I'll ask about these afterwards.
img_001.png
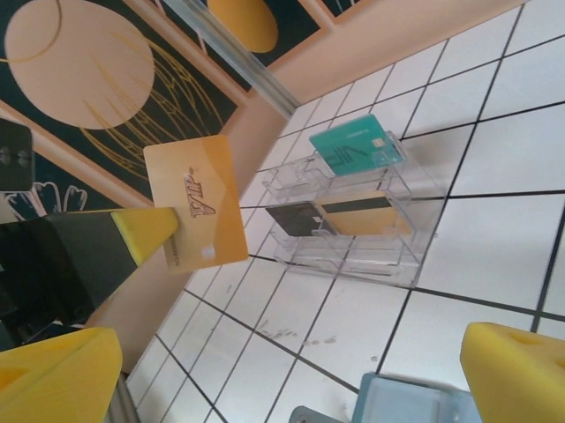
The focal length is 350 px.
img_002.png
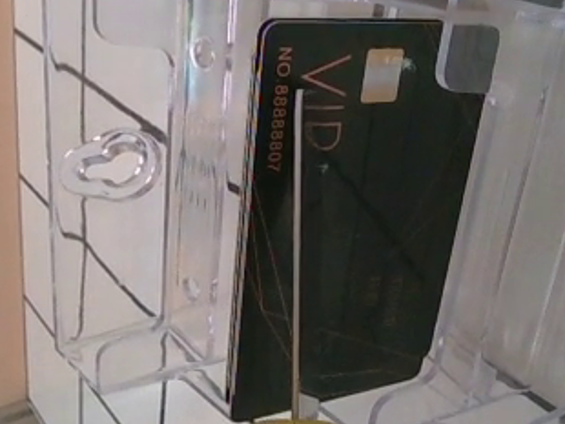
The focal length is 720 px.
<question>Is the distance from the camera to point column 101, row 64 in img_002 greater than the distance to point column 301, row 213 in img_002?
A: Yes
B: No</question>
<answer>A</answer>
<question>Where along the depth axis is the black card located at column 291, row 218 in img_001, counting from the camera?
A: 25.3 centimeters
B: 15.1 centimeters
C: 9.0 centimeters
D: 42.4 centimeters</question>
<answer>D</answer>
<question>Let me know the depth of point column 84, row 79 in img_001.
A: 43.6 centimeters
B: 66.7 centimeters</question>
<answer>B</answer>
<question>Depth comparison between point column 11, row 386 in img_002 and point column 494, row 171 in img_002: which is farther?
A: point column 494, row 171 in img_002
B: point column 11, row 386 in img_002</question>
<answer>B</answer>
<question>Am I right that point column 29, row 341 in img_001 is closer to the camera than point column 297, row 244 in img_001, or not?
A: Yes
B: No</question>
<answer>A</answer>
